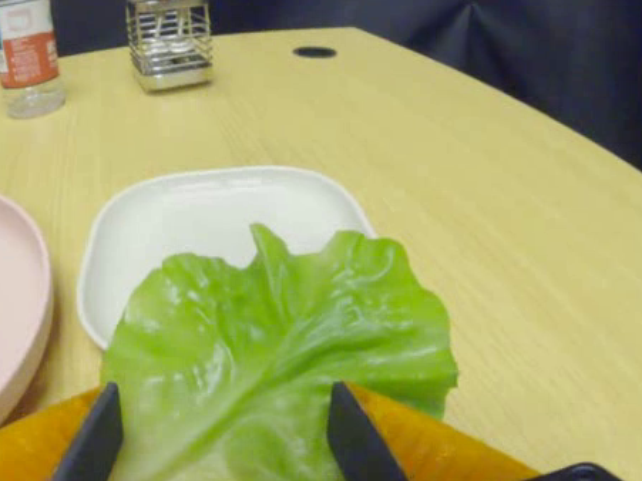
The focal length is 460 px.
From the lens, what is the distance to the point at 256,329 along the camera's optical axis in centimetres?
15.6

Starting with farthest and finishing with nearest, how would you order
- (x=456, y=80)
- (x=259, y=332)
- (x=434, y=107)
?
1. (x=456, y=80)
2. (x=434, y=107)
3. (x=259, y=332)

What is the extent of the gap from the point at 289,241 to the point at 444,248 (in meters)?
0.089

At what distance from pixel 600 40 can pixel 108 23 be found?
0.843 metres

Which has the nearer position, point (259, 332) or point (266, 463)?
point (266, 463)

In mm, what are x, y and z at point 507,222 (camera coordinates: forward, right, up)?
(280, 122, 11)

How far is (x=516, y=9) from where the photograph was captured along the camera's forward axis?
717 millimetres

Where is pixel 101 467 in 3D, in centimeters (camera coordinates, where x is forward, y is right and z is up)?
(10.3, -5.7, -7.6)

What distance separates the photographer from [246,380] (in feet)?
0.467

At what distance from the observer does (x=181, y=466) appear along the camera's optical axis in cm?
12.0

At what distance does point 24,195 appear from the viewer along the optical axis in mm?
258

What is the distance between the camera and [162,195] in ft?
0.838

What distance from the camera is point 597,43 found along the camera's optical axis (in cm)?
61.4

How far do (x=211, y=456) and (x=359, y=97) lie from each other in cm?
38.9

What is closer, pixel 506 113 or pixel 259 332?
pixel 259 332

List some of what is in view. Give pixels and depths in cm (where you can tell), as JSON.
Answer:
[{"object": "metal utensil holder", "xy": [170, 40], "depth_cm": 38.8}, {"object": "water bottle", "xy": [22, 22]}, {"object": "pink plate", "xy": [13, 256], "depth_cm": 18.9}, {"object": "wooden table", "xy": [572, 256], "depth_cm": 25.8}, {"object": "white tray", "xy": [202, 211], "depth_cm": 25.2}, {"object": "green lettuce leaf", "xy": [274, 328], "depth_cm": 15.7}]

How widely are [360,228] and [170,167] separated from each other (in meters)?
0.149

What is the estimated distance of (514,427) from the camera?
165mm
